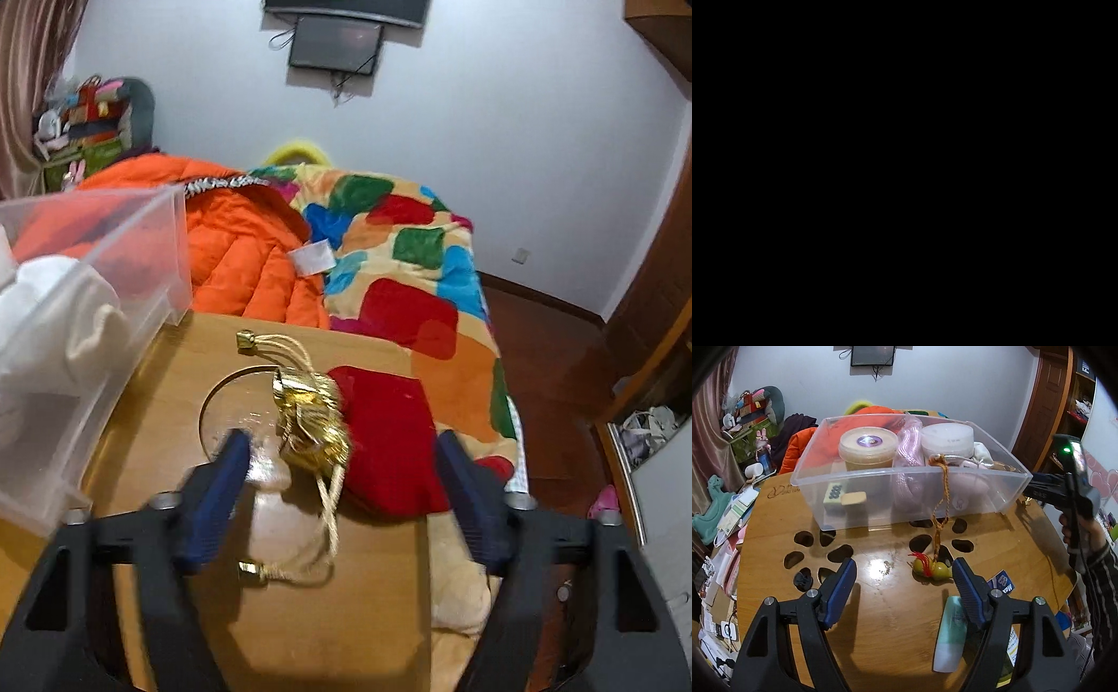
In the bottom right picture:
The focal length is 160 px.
Which is closest to the camera between the gourd charm at pixel (933, 571) and the mint-green tube at pixel (950, 628)? Tell me briefly. The closer one is the mint-green tube.
Nearer to camera: the surface at (955, 441), or the wooden table at pixel (894, 633)? Tell me briefly. The nearer one is the wooden table at pixel (894, 633).
the depth at the surface at (1017, 481)? Tell me briefly. Roughly 158 mm.
Please tell me the depth of the surface at (847, 436) as seen from the camera. Tell me briefly. Around 160 mm.
In three-dimensional space, how far apart are the gourd charm at pixel (933, 571) and the wooden table at pixel (894, 633)? Tell me briefly. Straight line: 65 mm.
Find the depth of the surface at (842, 648). Tell me briefly. Around 95 mm.
Need the closer of the surface at (996, 493) and the surface at (993, 407) to the camera. Tell me briefly. The surface at (996, 493), I think.
From the viewpoint of this shot, is the surface at (837, 414) under 600 mm away? No
